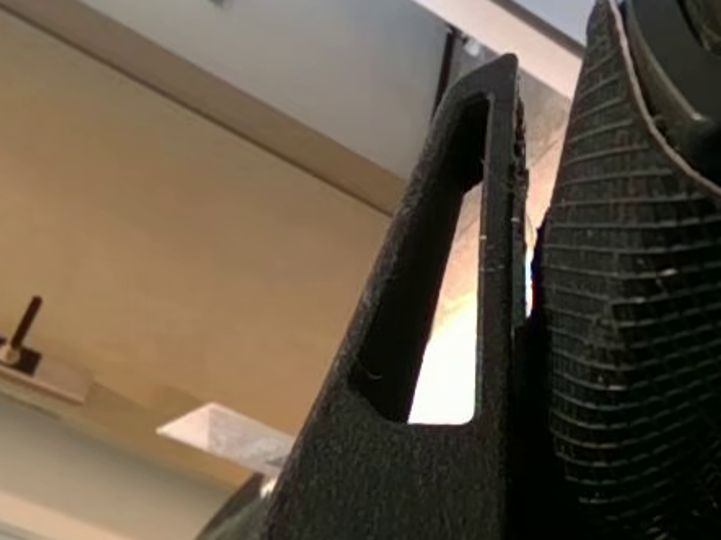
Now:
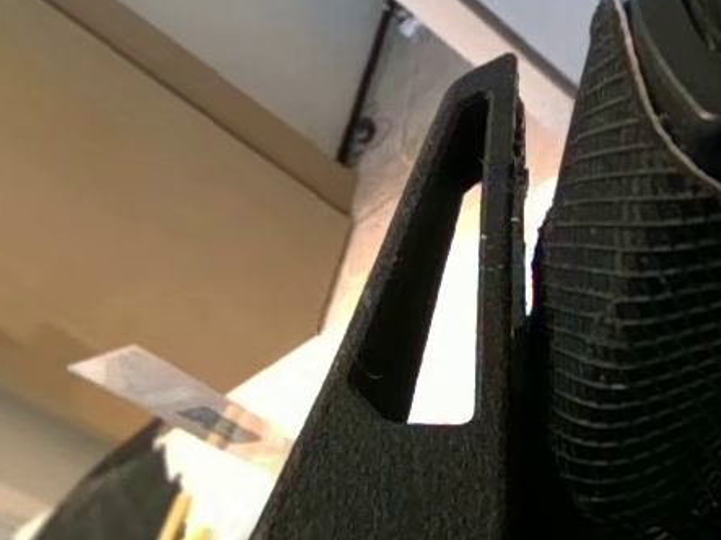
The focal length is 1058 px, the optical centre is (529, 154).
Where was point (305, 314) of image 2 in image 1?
hidden
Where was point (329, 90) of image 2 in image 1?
[407, 123]
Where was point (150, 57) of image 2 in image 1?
[226, 113]
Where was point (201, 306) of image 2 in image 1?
[306, 348]
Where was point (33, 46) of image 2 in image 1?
[114, 118]
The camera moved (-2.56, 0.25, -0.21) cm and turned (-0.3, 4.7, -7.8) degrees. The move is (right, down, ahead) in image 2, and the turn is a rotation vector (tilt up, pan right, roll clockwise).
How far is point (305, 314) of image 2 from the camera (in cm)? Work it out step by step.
Same point in image 1: hidden, so can't triangulate
Estimated depth ≈ 297.8 cm
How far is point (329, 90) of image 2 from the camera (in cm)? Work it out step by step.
Same point in image 1: (407, 123)
Lens distortion: small
Corrected for the turn = (407, 123) rotated by (0.3, -4.7, 7.8) degrees = (324, 95)
Disparity in x = 324 - 329 = -5 px, too small to triangulate
Estimated depth ≈ 390.1 cm
